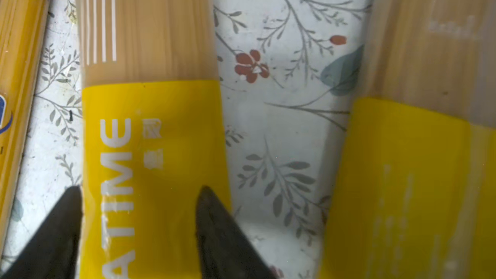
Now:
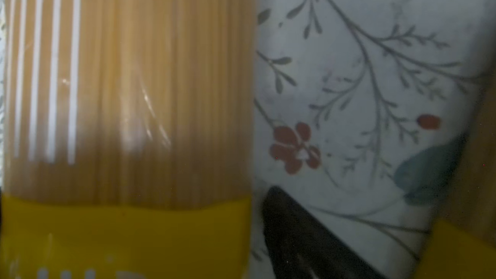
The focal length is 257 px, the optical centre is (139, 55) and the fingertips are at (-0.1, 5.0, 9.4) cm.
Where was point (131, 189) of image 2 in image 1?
[145, 73]
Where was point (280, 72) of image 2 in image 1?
[235, 21]
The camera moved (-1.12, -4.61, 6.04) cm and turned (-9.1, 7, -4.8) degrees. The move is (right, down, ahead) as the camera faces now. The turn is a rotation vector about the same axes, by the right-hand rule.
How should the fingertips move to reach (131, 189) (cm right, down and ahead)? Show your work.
Same point in image 1: (145, 73)
Lens distortion: small
Corrected for the turn = (145, 73) rotated by (9.1, -7, 4.8) degrees = (114, 31)
Disparity in y = 31 − 189 = -158 px
Pixels from centre = 31 − 55 = -24 px
Depth = (focal length × move down − pixels from centre × move ahead) ÷ disparity = (257 × (-4.61) − (-24) × 6.04) ÷ (-158) = (-1184.77 − (-144.96)) ÷ (-158) = -1039.81 ÷ (-158) = 6.6 cm
Right of the camera ≈ -0.2 cm
Down from the camera ≈ 3.2 cm
Offset = (right, down, depth) − fingertips = (-0.2, 3.2, 6.6) − (-0.1, 5.0, 9.4) = (-0.1, -1.8, -2.8) cm
Between the fingers? no
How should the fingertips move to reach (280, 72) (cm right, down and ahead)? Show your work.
Same point in image 1: (235, 21)
Lens distortion: small
Corrected for the turn = (235, 21) rotated by (9.1, -7, 4.8) degrees = (207, -13)
Disparity in y = -13 − 72 = -85 px
Pixels from centre = -13 − 55 = -68 px
Depth = (focal length × move down − pixels from centre × move ahead) ÷ disparity = (257 × (-4.61) − (-68) × 6.04) ÷ (-85) = (-1184.77 − (-410.72)) ÷ (-85) = -774.05 ÷ (-85) = 9.1 cm
Right of the camera = (x − centre x) × depth ÷ focal length = (280 − 139) × 9.1 ÷ 257 = 5.0 cm
Down from the camera = (y − centre y) × depth ÷ focal length = (72 − 55) × 9.1 ÷ 257 = 0.6 cm
Offset = (right, down, depth) − fingertips = (5.0, 0.6, 9.1) − (-0.1, 5.0, 9.4) = (5.1, -4.4, -0.3) cm
Between the fingers? no
